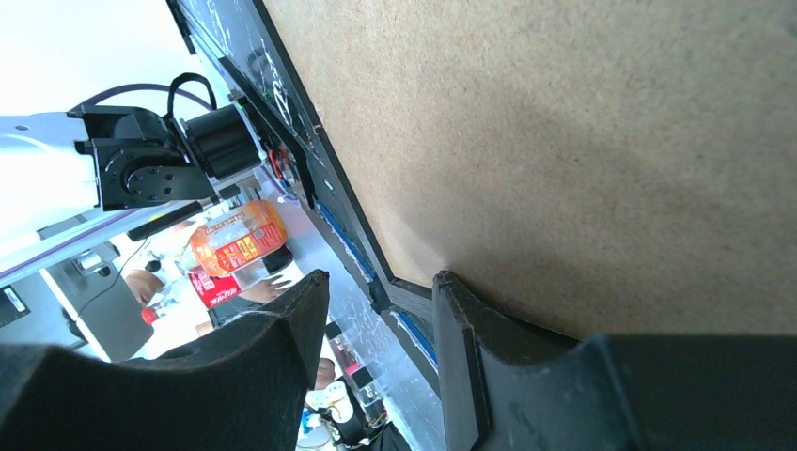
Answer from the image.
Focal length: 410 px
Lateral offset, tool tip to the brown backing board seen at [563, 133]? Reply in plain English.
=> Should be 0.037m right.
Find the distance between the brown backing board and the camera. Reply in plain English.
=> 0.072m from the camera.
